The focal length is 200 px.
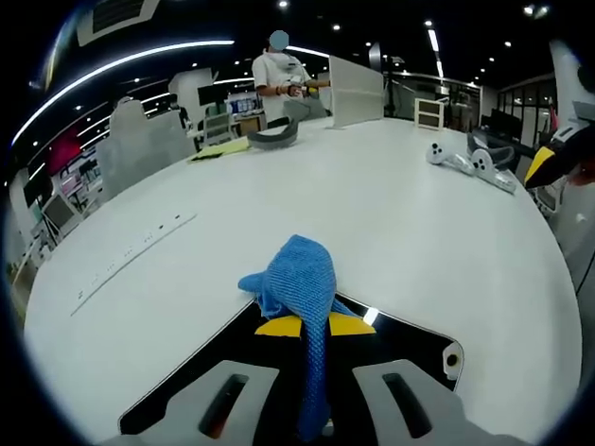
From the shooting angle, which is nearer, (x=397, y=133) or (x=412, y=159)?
(x=412, y=159)

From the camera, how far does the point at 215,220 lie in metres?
0.27

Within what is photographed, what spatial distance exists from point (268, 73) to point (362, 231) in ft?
4.79

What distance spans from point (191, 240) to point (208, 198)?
12.3cm

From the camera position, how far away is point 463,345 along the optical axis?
84 millimetres

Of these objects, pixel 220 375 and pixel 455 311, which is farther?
pixel 455 311

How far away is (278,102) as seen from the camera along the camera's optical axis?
48.16 inches

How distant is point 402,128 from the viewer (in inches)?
33.11

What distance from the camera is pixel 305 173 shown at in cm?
37.2

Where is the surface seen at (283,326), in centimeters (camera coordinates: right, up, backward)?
(-0.8, -5.1, -8.9)

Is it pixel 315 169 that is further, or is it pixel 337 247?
pixel 315 169

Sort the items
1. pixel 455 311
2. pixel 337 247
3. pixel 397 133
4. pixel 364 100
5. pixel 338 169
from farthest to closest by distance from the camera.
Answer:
pixel 364 100 → pixel 397 133 → pixel 338 169 → pixel 337 247 → pixel 455 311

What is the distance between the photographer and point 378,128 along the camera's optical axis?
830mm

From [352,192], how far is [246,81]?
21.853 feet

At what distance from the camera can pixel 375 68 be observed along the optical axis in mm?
1287

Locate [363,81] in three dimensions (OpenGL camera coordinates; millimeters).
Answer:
(365, 820, -894)

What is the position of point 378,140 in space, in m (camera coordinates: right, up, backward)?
(0.264, 0.275, -0.580)

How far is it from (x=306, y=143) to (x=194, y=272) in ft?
1.76

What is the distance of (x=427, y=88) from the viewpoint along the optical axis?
167.88 inches

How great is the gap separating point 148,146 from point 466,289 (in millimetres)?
1047

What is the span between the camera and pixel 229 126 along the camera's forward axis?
2.69m

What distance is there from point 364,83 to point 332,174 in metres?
0.97

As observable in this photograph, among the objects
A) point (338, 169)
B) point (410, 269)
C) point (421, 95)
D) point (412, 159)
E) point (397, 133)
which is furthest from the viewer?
point (421, 95)
